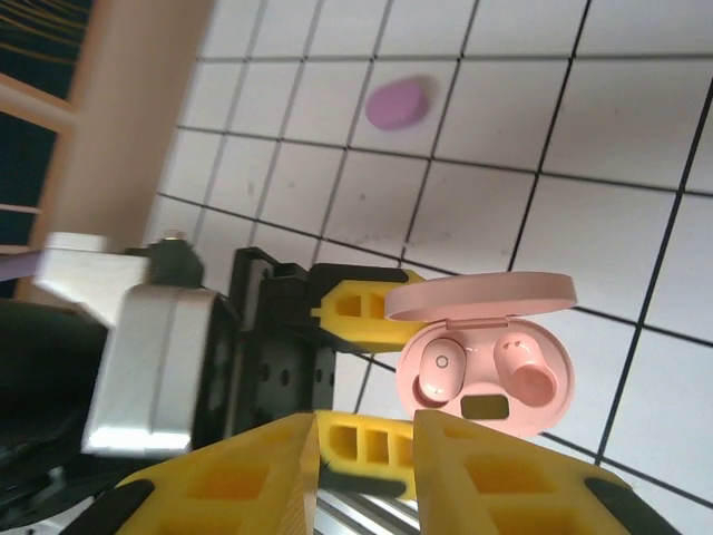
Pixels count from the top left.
[request] Swiping the bare socket at pixel column 529, row 373 toward the gripper: left or right, from the camera's view?
[reply] left
[request] Using clock directions with 12 straight ahead, is the bare socket at pixel column 529, row 373 nearer 3 o'clock or 9 o'clock for someone behind the camera facing the same way?
[reply] 3 o'clock
